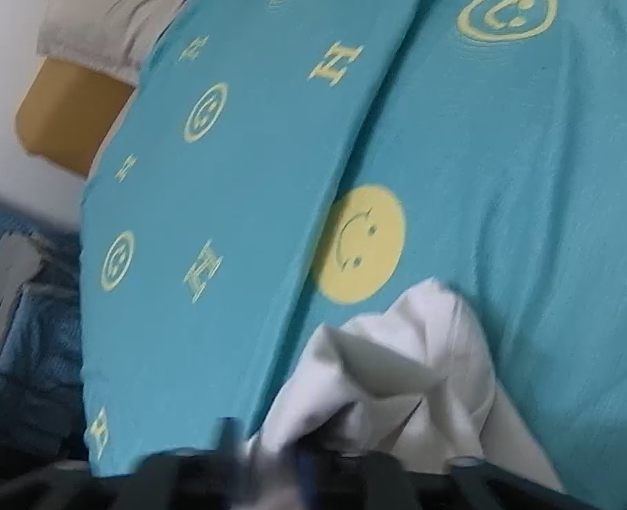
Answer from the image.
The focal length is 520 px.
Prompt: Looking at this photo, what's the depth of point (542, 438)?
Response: roughly 16.5 cm

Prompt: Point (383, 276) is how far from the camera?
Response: roughly 26.3 cm

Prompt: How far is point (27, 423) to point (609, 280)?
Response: roughly 112.0 cm

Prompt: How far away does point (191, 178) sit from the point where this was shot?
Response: roughly 50.5 cm

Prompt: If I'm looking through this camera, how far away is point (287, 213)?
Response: roughly 35.2 cm

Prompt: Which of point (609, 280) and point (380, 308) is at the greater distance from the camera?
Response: point (380, 308)

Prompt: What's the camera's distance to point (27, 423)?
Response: roughly 94.8 cm

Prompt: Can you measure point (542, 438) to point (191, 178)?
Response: roughly 42.2 cm

